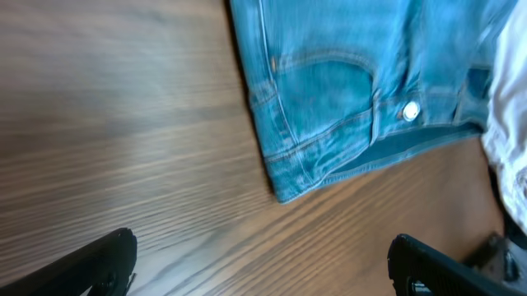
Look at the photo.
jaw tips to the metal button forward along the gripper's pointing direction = 20.5 cm
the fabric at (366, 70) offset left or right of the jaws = right: 9.0 cm
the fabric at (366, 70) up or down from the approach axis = up
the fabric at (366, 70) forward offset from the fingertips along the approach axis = 17.0 cm
